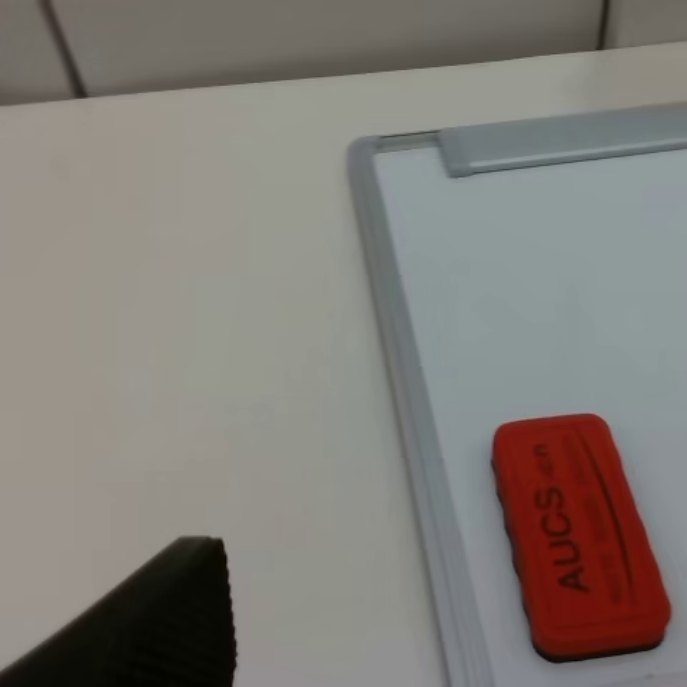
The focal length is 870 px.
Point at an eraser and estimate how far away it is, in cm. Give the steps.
Pixel: (580, 537)
Opposite edges: (551, 417), (609, 656)
Size in pixels = sqrt((609 - 551)**2 + (656 - 417)**2) = 246 px
True size ~ 11.1 cm
Distance = focal length * true size / size in pixels = 870 * 11.1 / 246 = 39.3 cm
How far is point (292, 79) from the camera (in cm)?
66.2
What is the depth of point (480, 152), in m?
0.583
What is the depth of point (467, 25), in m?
0.658
